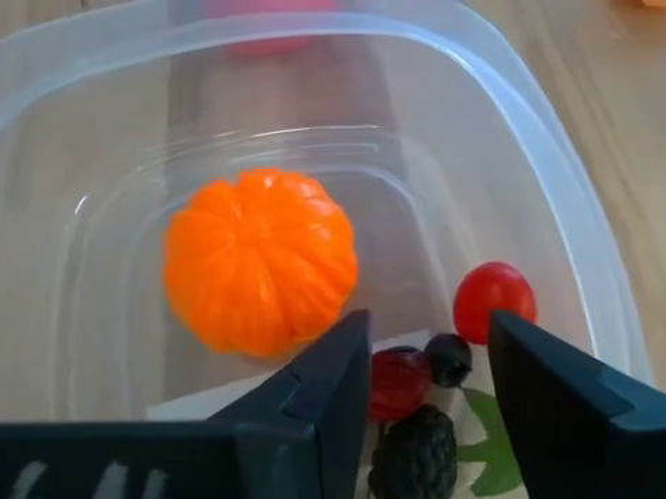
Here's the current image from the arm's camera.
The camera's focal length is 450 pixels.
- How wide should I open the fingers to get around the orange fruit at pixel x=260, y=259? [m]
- 0.050m.
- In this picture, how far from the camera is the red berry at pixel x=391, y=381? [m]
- 0.125m.
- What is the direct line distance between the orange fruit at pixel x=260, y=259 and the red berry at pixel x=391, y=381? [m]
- 0.049m.
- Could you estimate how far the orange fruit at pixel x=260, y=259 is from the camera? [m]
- 0.114m.
